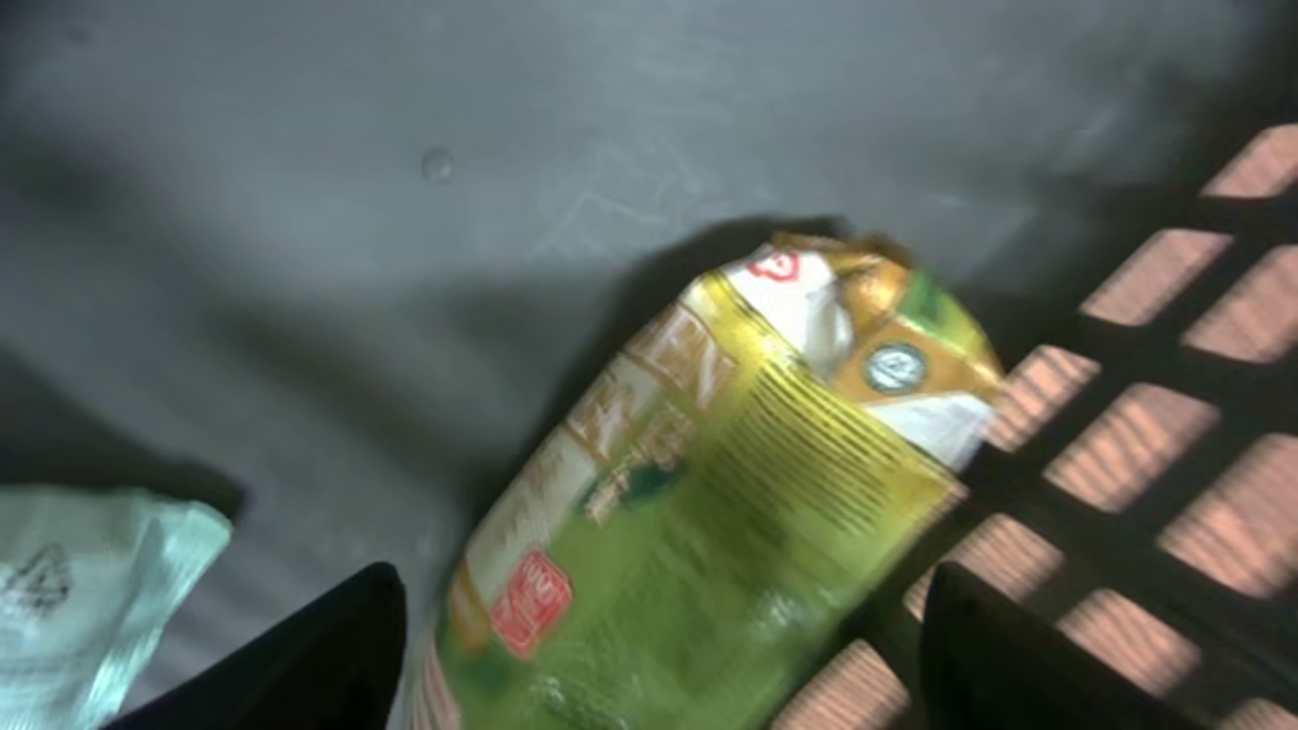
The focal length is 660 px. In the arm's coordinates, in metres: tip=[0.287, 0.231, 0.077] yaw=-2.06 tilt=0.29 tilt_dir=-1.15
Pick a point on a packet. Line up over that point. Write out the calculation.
Packet: at (710, 514)
Going straight down, the gripper lands at: (625, 534)
Offset right in the image ≈ 0.016 m
Offset up in the image ≈ 0.003 m
Image right, in the arm's axes = (cos(yaw), sin(yaw)) = (cos(-2.06), sin(-2.06)) = (-0.470, -0.883)
Image up, in the arm's axes = (-sin(yaw), cos(yaw)) = (0.883, -0.470)
Move = offset right * image right + offset up * image up = 0.016 * (-0.470, -0.883) + 0.003 * (0.883, -0.470) = (-0.005, -0.016) m
Target = tip + move = (0.287, 0.231) + (-0.005, -0.016) = (0.282, 0.215) m
Length of the move = sqrt((-0.005)^2 + (-0.016)^2) = 0.017 m
Lined up before moving (within 0.02 m)? 0.017 < 0.02, so yes
